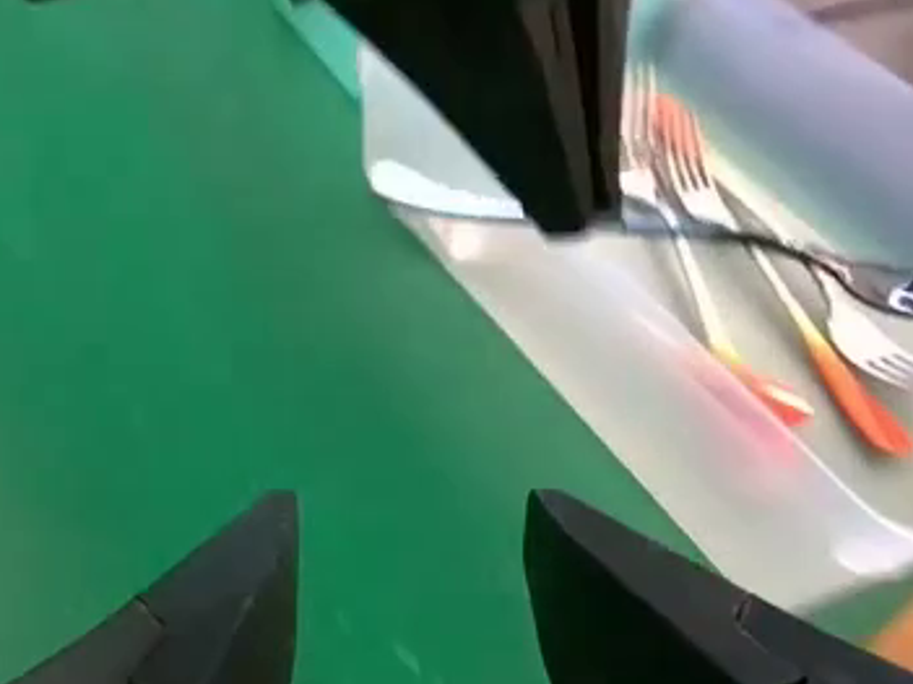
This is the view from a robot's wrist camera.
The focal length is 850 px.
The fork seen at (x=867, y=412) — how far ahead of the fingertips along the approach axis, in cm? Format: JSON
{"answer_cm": 18.8}

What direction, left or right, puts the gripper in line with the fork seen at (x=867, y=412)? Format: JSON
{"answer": "right"}

